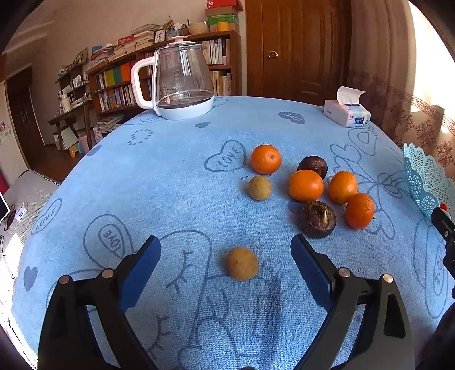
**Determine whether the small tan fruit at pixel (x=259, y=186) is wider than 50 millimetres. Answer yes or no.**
No

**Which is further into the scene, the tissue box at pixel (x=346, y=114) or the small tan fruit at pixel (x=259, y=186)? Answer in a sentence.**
Between the small tan fruit at pixel (x=259, y=186) and the tissue box at pixel (x=346, y=114), the one that lies farther from the camera is the tissue box.

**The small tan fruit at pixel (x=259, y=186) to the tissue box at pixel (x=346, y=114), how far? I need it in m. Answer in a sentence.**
Between the small tan fruit at pixel (x=259, y=186) and the tissue box at pixel (x=346, y=114), the distance is 0.359 metres.

